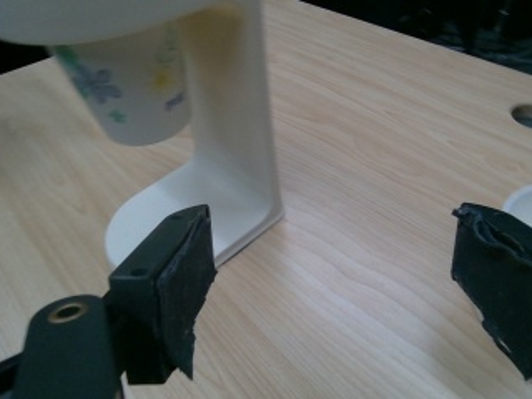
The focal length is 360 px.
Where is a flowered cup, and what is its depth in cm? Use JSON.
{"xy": [137, 82], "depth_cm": 17.5}
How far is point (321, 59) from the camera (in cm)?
48.1
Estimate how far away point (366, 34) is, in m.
0.53
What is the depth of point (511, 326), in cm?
7.3
